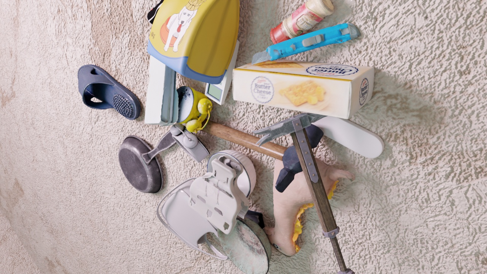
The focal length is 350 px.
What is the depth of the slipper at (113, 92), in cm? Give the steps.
Edges: (78, 70), (138, 117)
Actual size parallel to the image plane ≈ 21.0 cm
Size in the image = sqrt((138 - 78)^2 + (117 - 70)^2) = 76 px
Distance from the camera = focal length * actual size / size in the image = 350 * 21.0 / 76 = 96.7 cm
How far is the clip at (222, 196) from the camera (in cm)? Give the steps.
Edges: (190, 185), (235, 223)
Actual size parallel to the image plane ≈ 12.4 cm
Size in the image = sqrt((235 - 190)^2 + (223 - 185)^2) = 59 px
Distance from the camera = focal length * actual size / size in the image = 350 * 12.4 / 59 = 73.6 cm
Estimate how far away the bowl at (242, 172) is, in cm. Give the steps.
Edges: (210, 156), (255, 185)
Actual size parallel to the image plane ≈ 11.6 cm
Size in the image = sqrt((255 - 210)^2 + (185 - 156)^2) = 54 px
Distance from the camera = focal length * actual size / size in the image = 350 * 11.6 / 54 = 75.2 cm
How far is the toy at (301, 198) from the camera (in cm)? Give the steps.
Edges: (345, 170), (280, 253)
Actual size parallel to the image plane ≈ 20.9 cm
Size in the image = sqrt((345 - 280)^2 + (253 - 170)^2) = 105 px
Distance from the camera = focal length * actual size / size in the image = 350 * 20.9 / 105 = 69.7 cm
